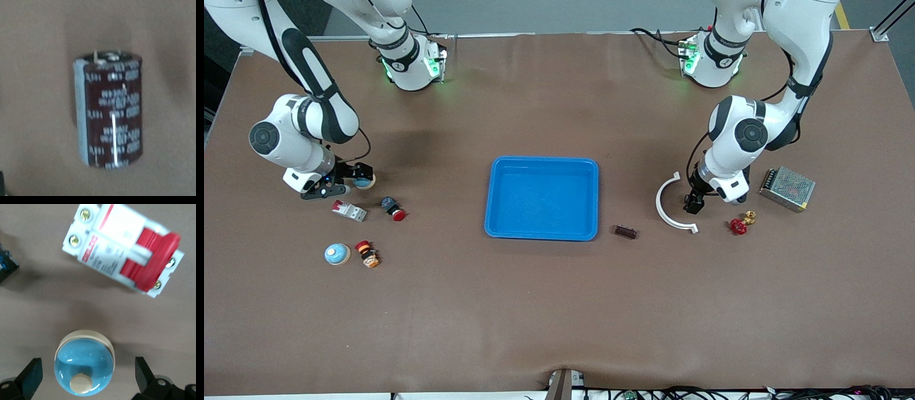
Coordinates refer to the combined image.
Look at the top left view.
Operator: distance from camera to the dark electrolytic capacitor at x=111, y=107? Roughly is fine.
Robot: approximately 17 centimeters
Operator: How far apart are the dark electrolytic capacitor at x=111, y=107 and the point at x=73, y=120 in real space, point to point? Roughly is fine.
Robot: approximately 4 centimeters
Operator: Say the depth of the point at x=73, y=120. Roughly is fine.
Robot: approximately 20 centimeters
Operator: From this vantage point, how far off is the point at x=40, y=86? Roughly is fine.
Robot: approximately 20 centimeters
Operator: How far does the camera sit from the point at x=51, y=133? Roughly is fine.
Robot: approximately 21 centimeters
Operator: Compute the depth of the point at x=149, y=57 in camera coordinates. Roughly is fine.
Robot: approximately 19 centimeters
